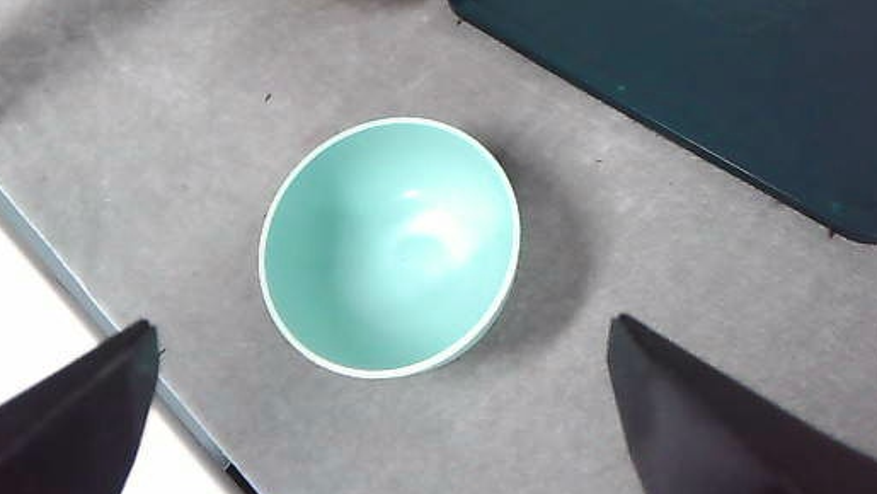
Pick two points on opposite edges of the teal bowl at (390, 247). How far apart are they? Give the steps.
True span ~ 12.2 cm
Opposite edges: (259, 248), (518, 248)
Apparent span = 518 - 259 = 259 px
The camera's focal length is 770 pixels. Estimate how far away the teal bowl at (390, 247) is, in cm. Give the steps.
Distance = focal length * true span / apparent span = 770 * 12.2 / 259 = 36.3 cm
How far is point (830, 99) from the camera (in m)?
0.355
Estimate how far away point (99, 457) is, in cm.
10.2
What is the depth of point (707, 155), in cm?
36.1
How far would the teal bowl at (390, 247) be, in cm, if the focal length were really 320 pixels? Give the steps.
Distance = focal length * true span / apparent span = 320 * 12.2 / 259 = 15.1 cm
